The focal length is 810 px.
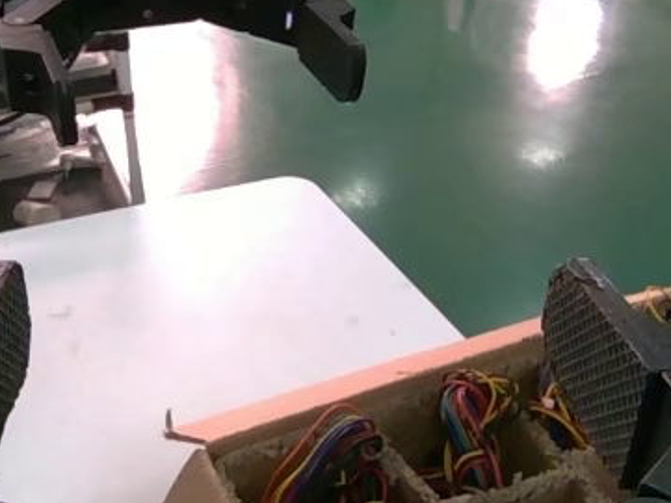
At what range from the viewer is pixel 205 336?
955 millimetres

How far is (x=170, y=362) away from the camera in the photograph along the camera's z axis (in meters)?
0.91

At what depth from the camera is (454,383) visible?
48.5 centimetres

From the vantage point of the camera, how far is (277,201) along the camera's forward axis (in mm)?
1224

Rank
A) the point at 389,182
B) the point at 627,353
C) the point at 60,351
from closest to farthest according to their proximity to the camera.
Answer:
the point at 627,353, the point at 60,351, the point at 389,182

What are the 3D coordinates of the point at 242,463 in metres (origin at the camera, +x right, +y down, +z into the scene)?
(-0.054, 0.120, 0.458)

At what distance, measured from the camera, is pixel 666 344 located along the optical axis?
0.12m

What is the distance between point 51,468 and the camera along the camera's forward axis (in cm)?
76.1

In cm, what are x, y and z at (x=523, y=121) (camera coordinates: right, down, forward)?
(68.0, -48.2, 310.2)

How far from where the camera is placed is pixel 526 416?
0.51m

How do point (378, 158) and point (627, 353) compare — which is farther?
point (378, 158)

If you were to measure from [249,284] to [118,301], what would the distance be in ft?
0.56

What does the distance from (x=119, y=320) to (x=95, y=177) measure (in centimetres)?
97.7

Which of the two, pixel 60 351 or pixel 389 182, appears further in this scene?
pixel 389 182

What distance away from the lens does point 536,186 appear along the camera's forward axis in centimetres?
269.6

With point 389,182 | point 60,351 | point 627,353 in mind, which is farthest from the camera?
point 389,182

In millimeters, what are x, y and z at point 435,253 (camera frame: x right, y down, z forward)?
(274, 5, 2346)

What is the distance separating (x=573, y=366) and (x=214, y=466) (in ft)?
1.08

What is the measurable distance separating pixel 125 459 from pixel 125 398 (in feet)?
0.29

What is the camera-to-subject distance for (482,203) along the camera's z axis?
2.59 meters

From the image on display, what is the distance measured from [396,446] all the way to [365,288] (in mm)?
554
